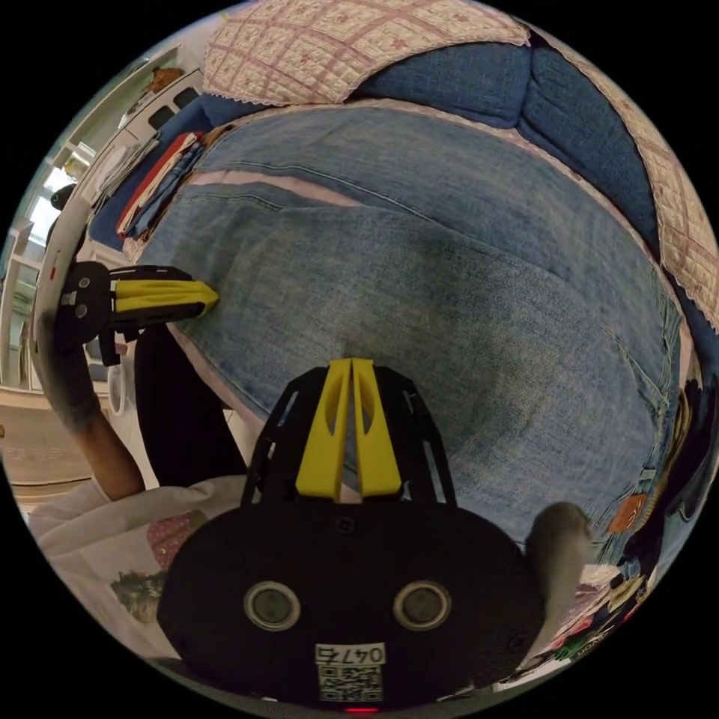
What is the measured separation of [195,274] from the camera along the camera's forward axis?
0.194 meters

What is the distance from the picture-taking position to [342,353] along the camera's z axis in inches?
5.91

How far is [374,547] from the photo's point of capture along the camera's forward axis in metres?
0.040

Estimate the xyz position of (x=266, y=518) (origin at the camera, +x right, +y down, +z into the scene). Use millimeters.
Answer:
(-26, 41, 44)

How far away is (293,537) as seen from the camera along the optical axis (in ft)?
0.134

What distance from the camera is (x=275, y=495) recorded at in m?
0.056

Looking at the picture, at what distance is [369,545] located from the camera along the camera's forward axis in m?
0.041

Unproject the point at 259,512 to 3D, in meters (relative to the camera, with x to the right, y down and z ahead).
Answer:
(-0.029, 0.041, 0.045)

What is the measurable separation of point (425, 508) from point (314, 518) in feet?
0.098

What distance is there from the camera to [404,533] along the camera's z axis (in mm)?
43

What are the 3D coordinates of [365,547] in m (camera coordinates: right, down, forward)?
(0.001, 0.044, 0.040)

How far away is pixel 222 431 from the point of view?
0.955 feet

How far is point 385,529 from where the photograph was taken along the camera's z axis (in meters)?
0.044
